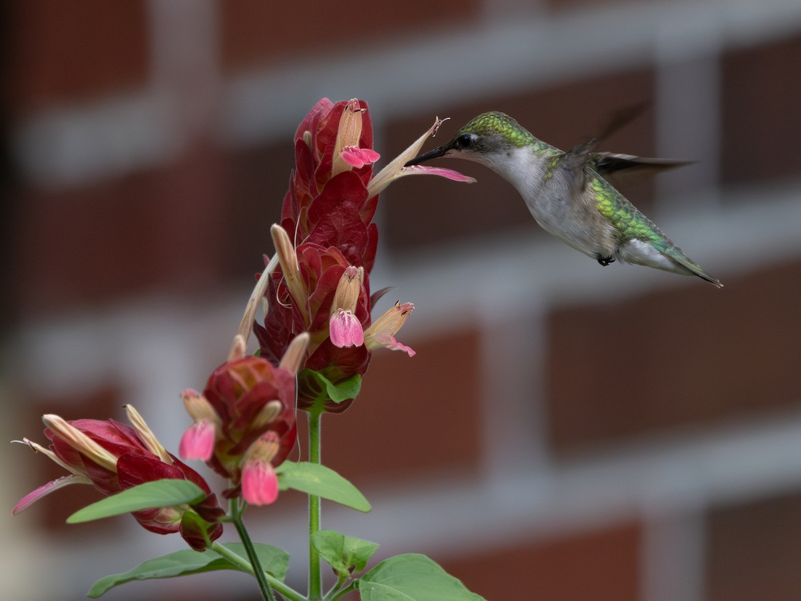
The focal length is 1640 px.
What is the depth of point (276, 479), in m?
0.281
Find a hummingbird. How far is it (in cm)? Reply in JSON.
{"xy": [572, 191], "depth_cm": 38.9}
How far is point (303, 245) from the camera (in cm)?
31.6
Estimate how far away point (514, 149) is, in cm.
41.2
